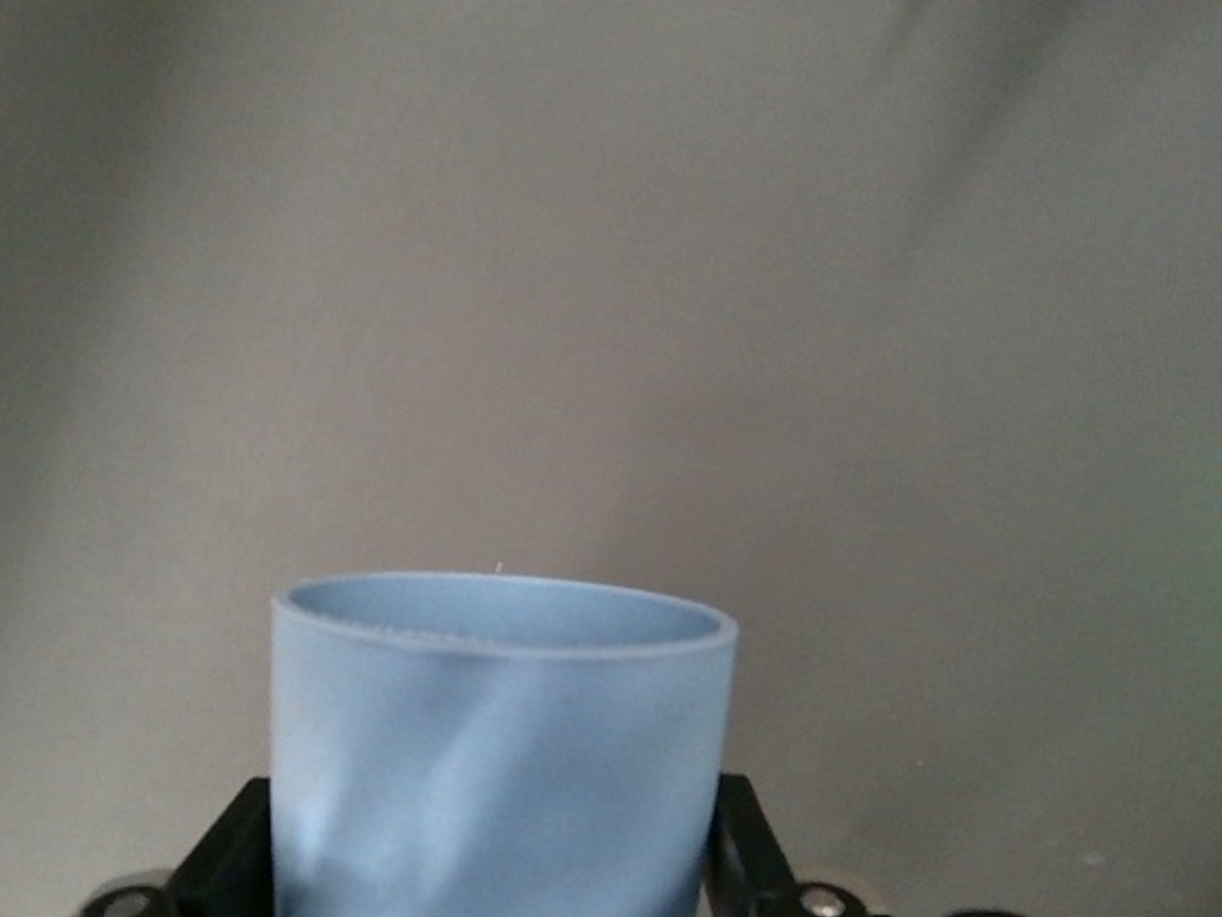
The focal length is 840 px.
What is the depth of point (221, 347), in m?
0.520
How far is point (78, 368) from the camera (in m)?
0.532
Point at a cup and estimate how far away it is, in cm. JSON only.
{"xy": [498, 745], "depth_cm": 10.6}
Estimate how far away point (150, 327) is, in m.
0.518
